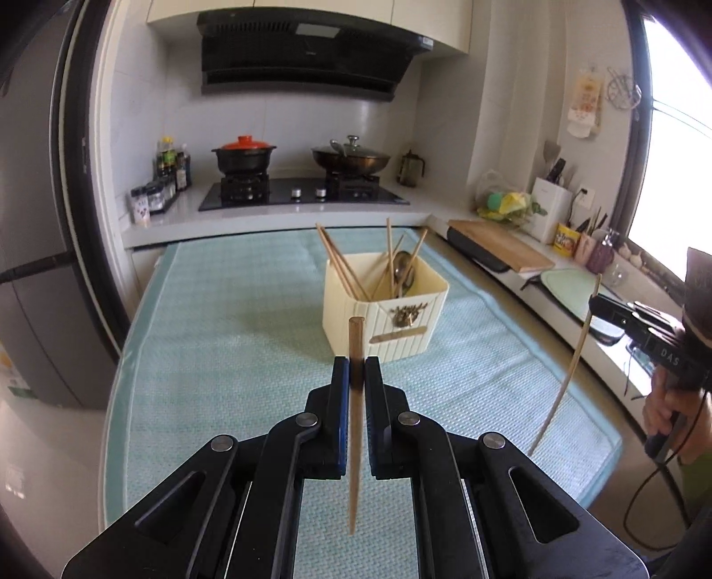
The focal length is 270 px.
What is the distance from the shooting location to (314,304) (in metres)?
0.525

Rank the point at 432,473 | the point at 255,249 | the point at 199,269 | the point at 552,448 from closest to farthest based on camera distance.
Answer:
1. the point at 432,473
2. the point at 552,448
3. the point at 199,269
4. the point at 255,249

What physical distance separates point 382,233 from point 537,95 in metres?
0.912

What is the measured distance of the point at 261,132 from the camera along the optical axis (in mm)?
1057

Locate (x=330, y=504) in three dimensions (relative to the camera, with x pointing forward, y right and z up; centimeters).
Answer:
(23.3, -2.4, -22.5)

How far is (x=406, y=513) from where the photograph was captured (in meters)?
0.226

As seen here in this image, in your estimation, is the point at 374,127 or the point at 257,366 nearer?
the point at 257,366

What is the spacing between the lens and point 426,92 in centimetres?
109.9

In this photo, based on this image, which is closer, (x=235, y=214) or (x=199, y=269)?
(x=199, y=269)

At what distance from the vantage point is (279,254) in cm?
67.4

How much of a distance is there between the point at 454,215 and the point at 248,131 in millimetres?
967

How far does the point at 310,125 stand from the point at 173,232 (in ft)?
2.738

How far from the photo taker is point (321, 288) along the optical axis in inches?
22.65

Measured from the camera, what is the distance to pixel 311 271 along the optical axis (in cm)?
62.9

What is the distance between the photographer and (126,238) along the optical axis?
0.597 metres

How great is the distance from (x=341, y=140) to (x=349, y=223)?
2.131 feet

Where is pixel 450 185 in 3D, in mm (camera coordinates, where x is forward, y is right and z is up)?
(1105, 429, 486)

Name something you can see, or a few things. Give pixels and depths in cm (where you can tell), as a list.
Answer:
- red lid (245, 142): 82.7 cm
- pale green mat (223, 348): 40.0 cm
- wooden chopstick (355, 446)
- knife block (550, 205): 82.8 cm
- metal spoon (399, 270): 46.4 cm
- hob (303, 192)
